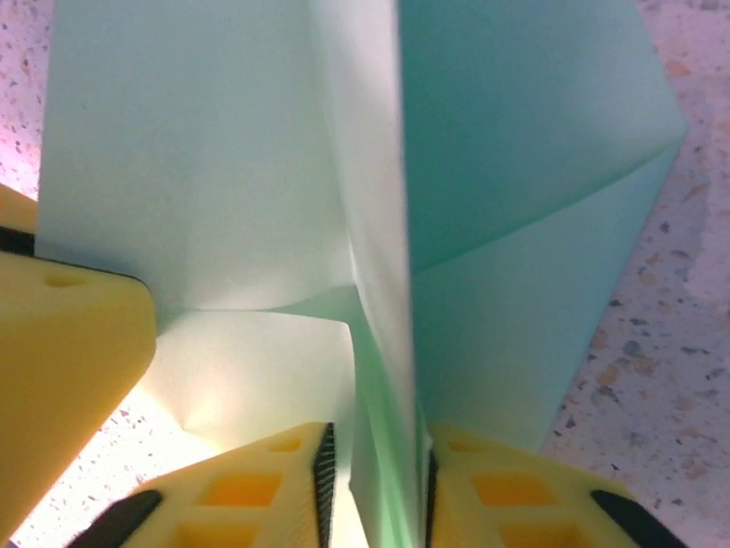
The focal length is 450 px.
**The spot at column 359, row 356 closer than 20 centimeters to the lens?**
yes

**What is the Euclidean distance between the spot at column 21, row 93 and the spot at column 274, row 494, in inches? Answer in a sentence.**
As the crow flies, the spot at column 21, row 93 to the spot at column 274, row 494 is 5.5 inches.

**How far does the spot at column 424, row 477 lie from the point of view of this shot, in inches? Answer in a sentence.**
The z-distance from the camera to the spot at column 424, row 477 is 3.0 inches.

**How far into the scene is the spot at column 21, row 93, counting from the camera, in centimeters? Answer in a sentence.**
In camera coordinates, the spot at column 21, row 93 has a depth of 13.1 centimeters.

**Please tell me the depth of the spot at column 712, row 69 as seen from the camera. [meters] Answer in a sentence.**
The distance between the lens and the spot at column 712, row 69 is 0.065 meters.

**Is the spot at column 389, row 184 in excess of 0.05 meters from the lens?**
yes

